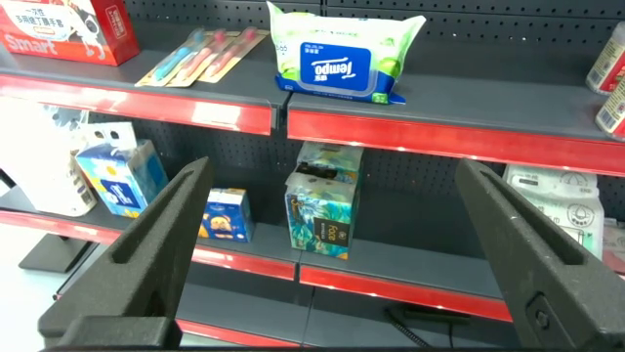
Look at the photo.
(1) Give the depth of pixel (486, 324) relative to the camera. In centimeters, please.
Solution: 99.3 cm
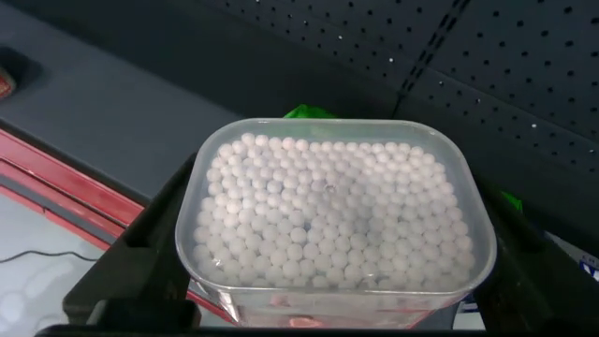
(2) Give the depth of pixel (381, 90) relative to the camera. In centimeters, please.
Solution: 43.3 cm
